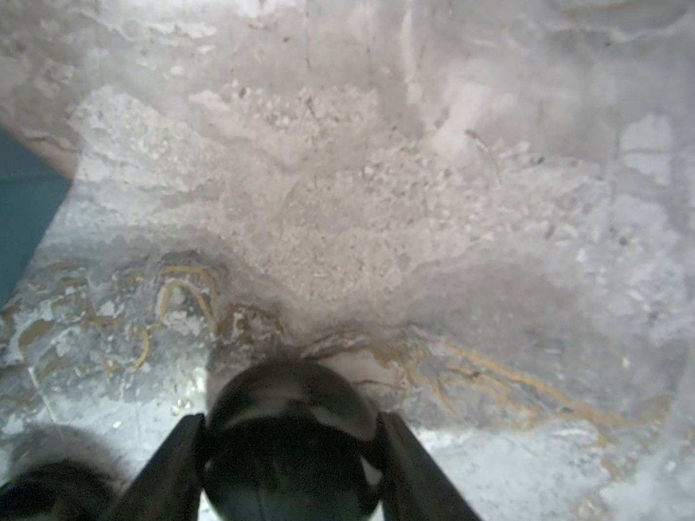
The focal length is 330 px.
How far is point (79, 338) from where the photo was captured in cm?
9.0

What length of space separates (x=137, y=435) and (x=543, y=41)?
15.5 centimetres

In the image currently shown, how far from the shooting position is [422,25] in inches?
3.14

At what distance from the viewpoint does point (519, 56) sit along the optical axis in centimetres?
8.4

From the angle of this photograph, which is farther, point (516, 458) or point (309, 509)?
point (516, 458)

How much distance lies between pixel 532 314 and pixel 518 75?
0.059 metres

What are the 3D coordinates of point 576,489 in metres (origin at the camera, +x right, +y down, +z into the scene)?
(0.069, 0.066, 0.118)

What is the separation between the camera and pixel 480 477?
115 millimetres

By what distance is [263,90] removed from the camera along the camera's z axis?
0.259ft

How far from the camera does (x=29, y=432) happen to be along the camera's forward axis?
0.317 ft

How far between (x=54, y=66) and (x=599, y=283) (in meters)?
0.155

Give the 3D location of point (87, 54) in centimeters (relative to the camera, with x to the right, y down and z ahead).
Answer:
(-6.7, -5.0, 7.2)

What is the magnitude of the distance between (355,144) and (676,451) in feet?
0.416

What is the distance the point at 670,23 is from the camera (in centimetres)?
8.6

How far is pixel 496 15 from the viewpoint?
0.267ft

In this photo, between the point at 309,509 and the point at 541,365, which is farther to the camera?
the point at 541,365

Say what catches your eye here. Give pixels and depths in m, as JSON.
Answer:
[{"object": "glossy black earphone case", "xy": [289, 442], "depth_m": 0.077}]
